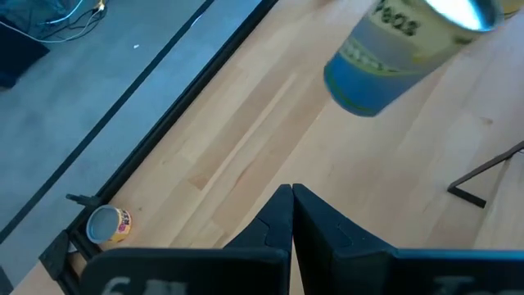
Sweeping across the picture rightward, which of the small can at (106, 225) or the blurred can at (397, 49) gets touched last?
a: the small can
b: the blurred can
b: the blurred can
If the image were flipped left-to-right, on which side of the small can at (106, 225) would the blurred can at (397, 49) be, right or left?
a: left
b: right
a: left
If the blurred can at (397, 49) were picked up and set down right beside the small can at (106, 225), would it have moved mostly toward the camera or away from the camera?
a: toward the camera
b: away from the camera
b: away from the camera
